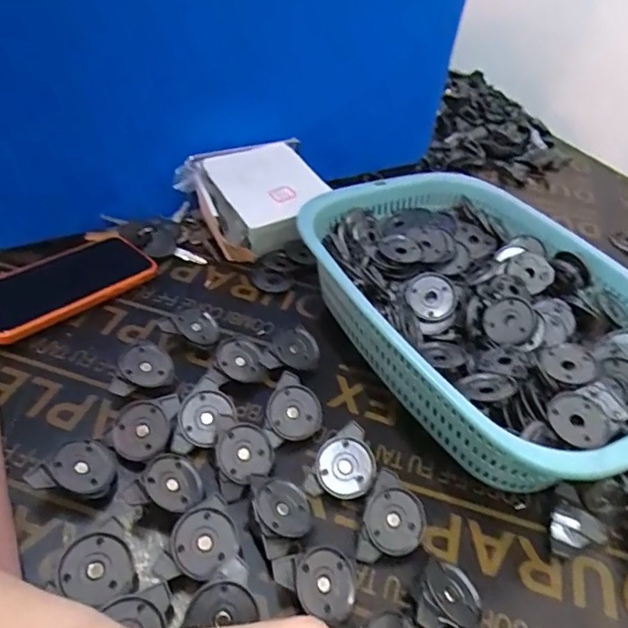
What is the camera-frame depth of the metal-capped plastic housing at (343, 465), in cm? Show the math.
Edges: (350, 421), (350, 500)
True size across the line of sight ≈ 5.8 cm
Apparent size = 500 − 421 = 79 px
Focal length ≈ 540 px
Distance from the camera = focal length × true size / apparent size = 540 × 5.8 / 79 = 39.6 cm
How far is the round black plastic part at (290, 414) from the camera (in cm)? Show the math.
Edges: (288, 371), (288, 441)
True size across the line of sight ≈ 5.6 cm
Apparent size = 441 − 371 = 70 px
Distance from the camera = focal length × true size / apparent size = 540 × 5.6 / 70 = 43.2 cm
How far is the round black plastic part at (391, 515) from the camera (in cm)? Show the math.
Edges: (390, 471), (367, 563)
True size across the line of sight ≈ 6.5 cm
Apparent size = √((390 − 367)² + (563 − 471)²) = 95 px
Distance from the camera = focal length × true size / apparent size = 540 × 6.5 / 95 = 36.9 cm
